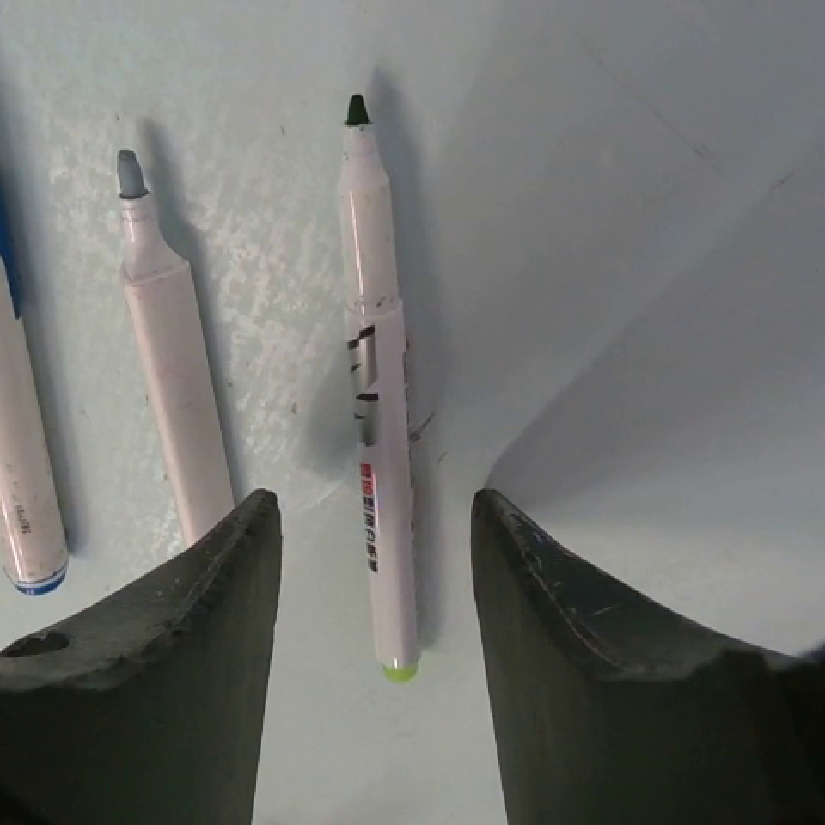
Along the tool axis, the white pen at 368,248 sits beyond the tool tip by 1.3 cm.
